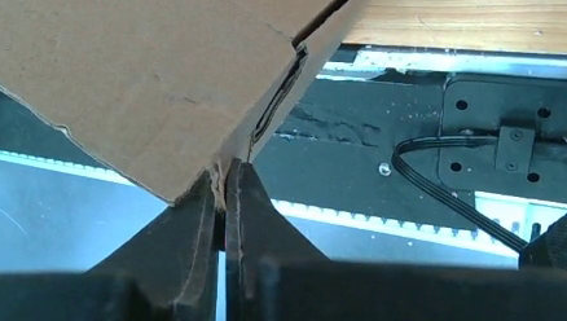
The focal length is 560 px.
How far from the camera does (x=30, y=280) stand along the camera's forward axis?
0.033 meters

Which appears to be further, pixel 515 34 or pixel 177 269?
pixel 515 34

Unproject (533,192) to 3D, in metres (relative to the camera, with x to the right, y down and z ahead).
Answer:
(0.139, 0.017, 0.330)

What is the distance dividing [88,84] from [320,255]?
0.262 ft

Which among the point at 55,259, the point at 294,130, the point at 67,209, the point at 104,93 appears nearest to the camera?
the point at 104,93

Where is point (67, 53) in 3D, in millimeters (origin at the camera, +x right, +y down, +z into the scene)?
(-56, -28, 138)

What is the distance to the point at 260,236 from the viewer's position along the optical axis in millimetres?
95

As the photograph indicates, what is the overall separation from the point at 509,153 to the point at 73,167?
338 millimetres

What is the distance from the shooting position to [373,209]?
0.380 meters

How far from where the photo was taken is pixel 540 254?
0.737 ft

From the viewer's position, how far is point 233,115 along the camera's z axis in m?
0.138

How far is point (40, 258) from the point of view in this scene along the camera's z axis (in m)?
0.551

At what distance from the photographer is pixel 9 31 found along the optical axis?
137 millimetres

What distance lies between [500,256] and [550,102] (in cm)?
11.2

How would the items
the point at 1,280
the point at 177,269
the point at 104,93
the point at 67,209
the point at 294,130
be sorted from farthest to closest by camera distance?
the point at 67,209
the point at 294,130
the point at 104,93
the point at 177,269
the point at 1,280

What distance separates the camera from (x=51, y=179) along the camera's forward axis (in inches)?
19.05

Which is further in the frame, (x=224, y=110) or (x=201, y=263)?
(x=224, y=110)

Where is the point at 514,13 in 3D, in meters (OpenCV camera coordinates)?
(0.118, -0.076, 0.294)

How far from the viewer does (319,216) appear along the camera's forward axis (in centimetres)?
40.0

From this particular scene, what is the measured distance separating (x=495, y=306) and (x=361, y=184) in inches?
13.40

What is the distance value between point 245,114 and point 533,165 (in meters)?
0.234

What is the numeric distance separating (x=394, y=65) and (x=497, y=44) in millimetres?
56

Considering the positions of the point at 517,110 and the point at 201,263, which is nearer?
the point at 201,263
